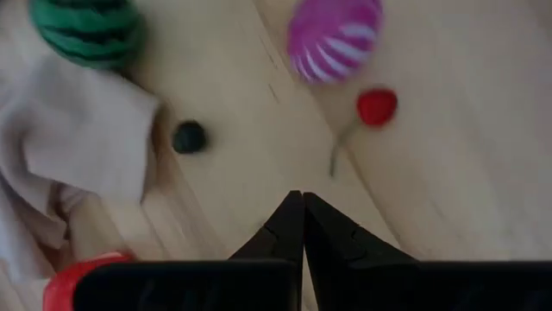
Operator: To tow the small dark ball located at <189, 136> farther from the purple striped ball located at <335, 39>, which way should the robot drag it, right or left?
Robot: Left
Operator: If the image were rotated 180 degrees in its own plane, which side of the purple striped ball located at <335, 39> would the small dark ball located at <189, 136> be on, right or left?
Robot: Right
